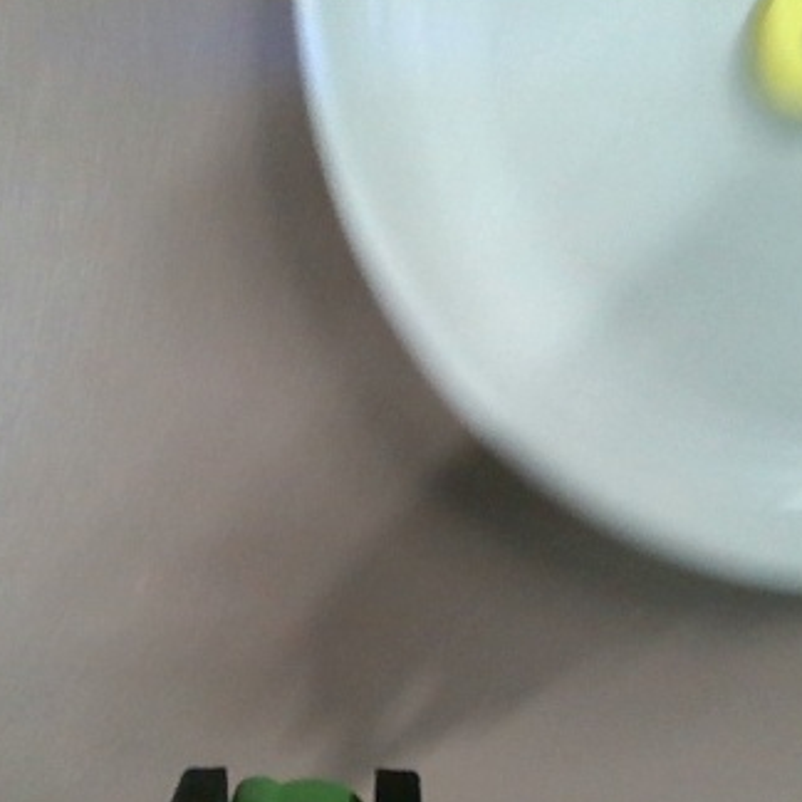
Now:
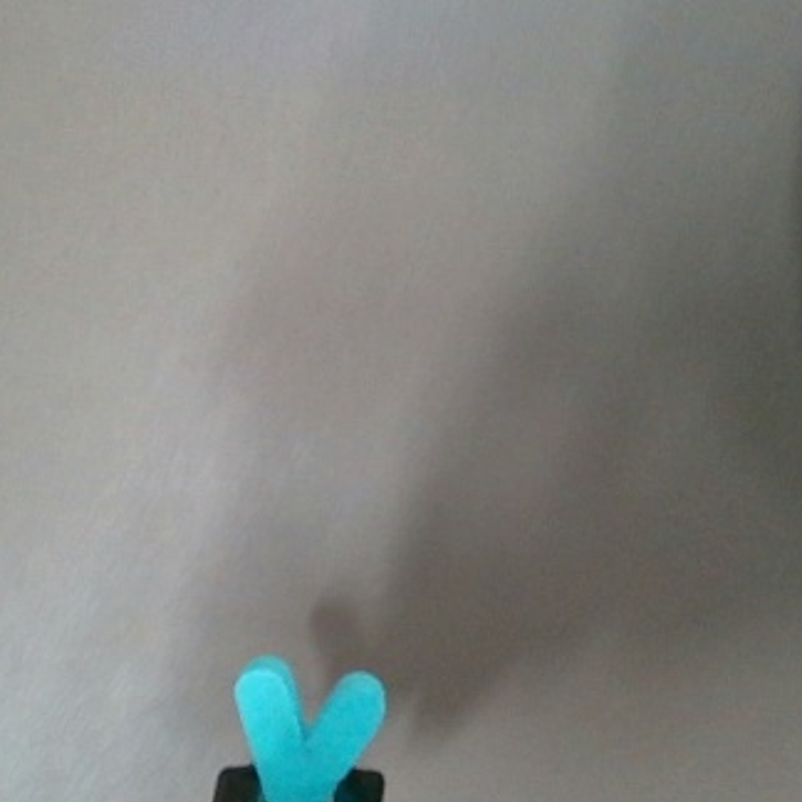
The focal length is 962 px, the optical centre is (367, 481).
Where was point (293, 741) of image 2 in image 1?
moved
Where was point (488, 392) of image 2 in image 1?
out of view
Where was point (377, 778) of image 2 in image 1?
on the gripper
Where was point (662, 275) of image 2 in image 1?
out of view
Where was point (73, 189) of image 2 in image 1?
out of view
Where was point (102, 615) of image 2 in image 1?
out of view
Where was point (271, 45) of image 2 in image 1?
out of view
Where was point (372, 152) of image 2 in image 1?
out of view
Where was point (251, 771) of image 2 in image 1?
on the gripper
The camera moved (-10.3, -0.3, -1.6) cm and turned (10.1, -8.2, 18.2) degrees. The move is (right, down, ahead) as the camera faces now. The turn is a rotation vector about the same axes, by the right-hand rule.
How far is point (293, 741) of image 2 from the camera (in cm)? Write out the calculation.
Same point in image 1: it moved, so can't triangulate
Depth ~ 14.8 cm
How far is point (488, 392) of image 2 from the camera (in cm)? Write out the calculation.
Same point in image 1: out of view, so can't triangulate
Depth ~ 19.1 cm
